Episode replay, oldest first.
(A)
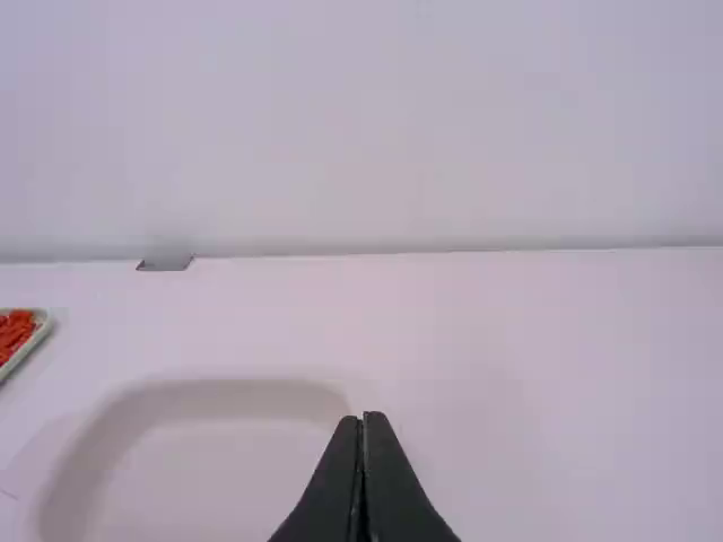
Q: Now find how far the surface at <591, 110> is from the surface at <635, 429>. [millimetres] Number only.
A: 368
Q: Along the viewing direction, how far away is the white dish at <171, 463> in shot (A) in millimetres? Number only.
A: 310
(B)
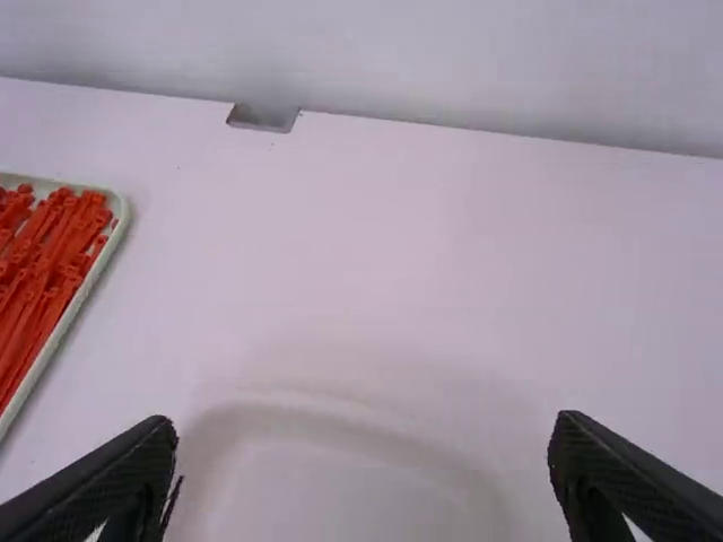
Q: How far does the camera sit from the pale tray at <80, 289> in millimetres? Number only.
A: 315
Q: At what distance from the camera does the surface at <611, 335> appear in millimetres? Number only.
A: 287
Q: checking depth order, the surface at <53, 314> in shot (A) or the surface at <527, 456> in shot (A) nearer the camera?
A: surface at <527, 456> in shot (A)
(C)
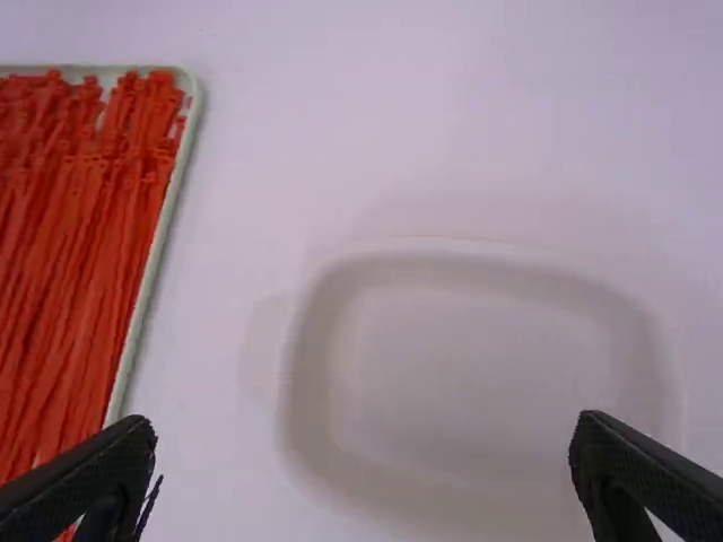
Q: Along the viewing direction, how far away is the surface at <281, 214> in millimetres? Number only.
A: 307
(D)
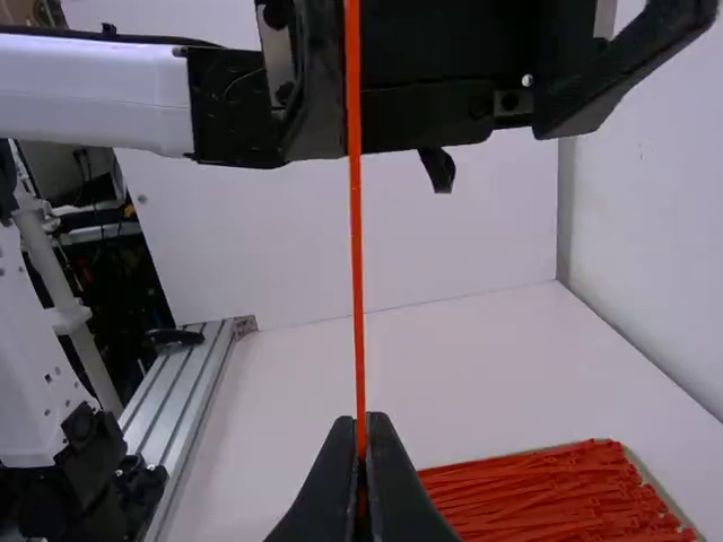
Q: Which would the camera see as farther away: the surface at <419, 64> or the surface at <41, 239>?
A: surface at <41, 239>
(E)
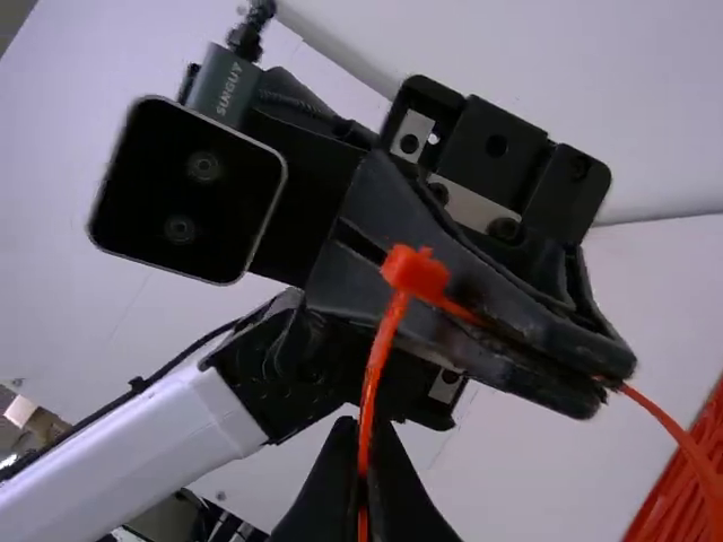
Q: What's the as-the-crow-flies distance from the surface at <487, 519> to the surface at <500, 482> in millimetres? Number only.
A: 51
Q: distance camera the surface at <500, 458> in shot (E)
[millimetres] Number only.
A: 643
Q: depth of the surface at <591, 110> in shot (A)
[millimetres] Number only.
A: 518
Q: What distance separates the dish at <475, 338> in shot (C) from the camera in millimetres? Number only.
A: 258
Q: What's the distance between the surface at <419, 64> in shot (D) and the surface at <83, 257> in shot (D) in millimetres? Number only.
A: 1910
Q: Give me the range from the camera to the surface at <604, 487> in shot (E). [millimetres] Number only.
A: 460
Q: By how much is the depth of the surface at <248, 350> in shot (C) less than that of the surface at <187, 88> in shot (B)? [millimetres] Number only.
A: 158
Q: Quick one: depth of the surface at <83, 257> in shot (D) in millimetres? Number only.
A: 1699
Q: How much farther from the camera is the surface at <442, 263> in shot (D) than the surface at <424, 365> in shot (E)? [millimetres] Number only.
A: 723
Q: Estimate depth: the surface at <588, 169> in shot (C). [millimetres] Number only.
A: 270
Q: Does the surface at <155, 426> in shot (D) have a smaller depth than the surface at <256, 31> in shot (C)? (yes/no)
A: no
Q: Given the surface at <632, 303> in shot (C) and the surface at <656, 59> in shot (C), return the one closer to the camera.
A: surface at <632, 303> in shot (C)
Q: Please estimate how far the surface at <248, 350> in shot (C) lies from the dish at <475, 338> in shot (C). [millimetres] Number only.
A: 143
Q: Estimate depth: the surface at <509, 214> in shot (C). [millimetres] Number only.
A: 274
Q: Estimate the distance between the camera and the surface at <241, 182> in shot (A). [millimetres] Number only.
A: 553
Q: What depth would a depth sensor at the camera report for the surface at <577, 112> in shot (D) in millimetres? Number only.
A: 118
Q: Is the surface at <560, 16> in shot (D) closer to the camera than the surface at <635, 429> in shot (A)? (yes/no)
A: yes
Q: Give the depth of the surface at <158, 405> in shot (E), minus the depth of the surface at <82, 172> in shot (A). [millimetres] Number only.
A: -323
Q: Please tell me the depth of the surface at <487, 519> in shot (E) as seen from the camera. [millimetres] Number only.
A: 593
